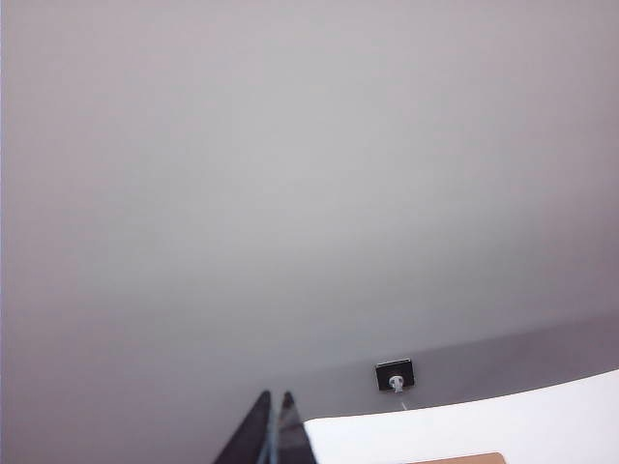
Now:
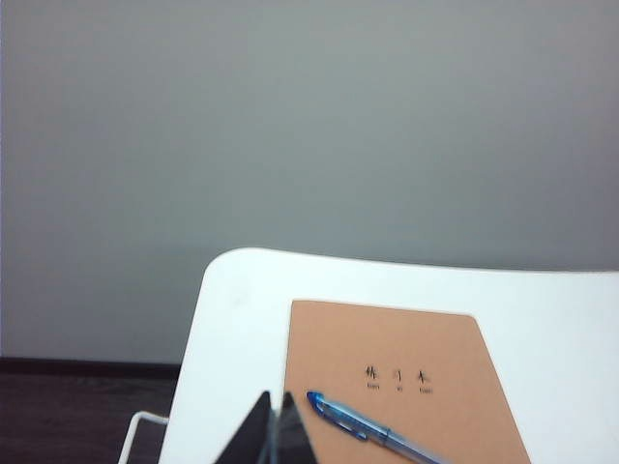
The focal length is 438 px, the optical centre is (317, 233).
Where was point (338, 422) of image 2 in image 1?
out of view
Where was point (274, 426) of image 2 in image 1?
on the gripper
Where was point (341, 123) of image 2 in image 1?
[361, 259]
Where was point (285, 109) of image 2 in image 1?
[313, 262]
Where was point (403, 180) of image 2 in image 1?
[428, 287]
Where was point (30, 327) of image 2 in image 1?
out of view
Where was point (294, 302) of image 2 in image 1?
out of view
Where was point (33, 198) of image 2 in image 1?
[131, 377]
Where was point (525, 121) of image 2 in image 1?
[520, 216]
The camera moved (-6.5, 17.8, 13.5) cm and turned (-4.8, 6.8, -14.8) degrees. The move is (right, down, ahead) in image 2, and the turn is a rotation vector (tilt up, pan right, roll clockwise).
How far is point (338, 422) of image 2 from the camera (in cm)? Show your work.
Same point in image 1: out of view, so can't triangulate
Estimated depth ≈ 31.8 cm
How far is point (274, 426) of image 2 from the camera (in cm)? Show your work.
Same point in image 1: it moves with the camera, so can't triangulate
Estimated depth ≈ 9.2 cm
